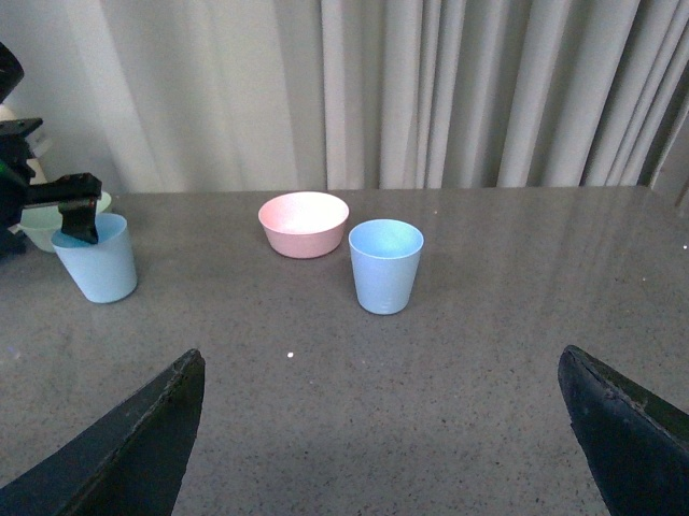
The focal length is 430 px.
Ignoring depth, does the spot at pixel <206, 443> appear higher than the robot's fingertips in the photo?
no
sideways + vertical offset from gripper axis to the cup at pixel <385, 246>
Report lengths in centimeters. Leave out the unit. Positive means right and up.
(3.7, -15.7)
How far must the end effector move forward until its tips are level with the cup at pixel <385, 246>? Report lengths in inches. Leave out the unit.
13.9
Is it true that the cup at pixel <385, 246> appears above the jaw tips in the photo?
yes
